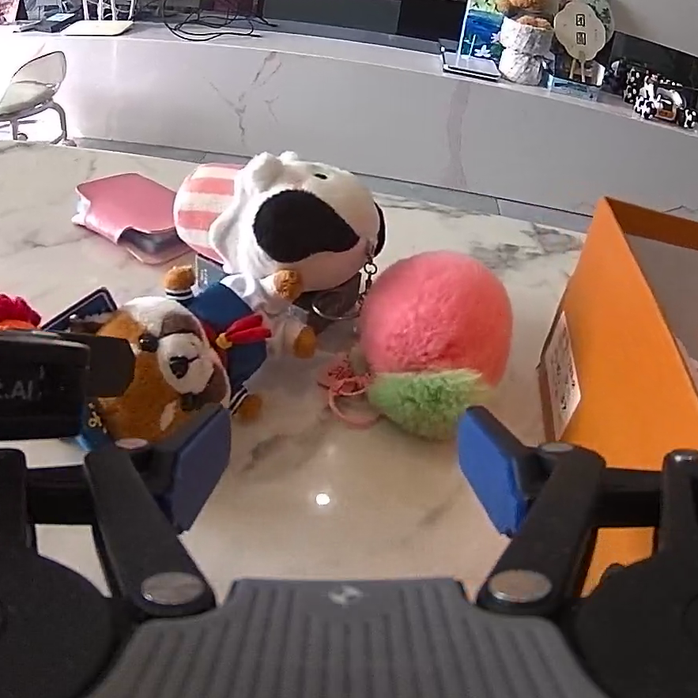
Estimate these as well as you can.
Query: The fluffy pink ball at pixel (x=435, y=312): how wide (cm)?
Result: My estimate is 7.1 cm.
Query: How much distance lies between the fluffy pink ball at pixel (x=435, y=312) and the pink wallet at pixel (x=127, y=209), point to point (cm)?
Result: Best guess: 23.7 cm.
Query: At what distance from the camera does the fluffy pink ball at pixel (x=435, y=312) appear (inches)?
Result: The depth is 10.1 in.
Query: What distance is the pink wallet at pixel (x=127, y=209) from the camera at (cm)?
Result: It's 38.7 cm away.
